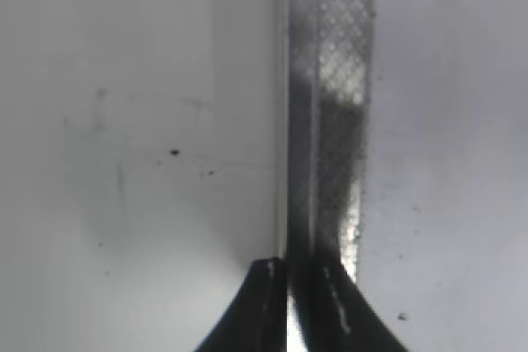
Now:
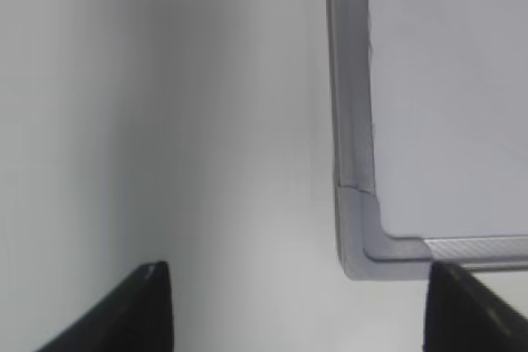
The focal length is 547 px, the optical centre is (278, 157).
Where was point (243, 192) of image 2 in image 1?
out of view
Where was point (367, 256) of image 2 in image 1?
out of view
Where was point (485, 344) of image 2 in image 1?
on the gripper
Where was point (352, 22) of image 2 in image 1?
out of view
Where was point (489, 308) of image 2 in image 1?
on the gripper
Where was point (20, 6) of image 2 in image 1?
out of view
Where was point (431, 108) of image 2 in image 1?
out of view
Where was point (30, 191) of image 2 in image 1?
out of view
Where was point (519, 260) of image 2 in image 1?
out of view
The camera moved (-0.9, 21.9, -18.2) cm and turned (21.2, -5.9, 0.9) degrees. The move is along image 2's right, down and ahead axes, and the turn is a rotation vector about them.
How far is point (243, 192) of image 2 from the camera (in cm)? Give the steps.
Match in image 1: out of view, so can't triangulate
Estimated depth ≈ 28.3 cm
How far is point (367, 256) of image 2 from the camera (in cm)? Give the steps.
Match in image 1: out of view, so can't triangulate
Estimated depth ≈ 27.7 cm
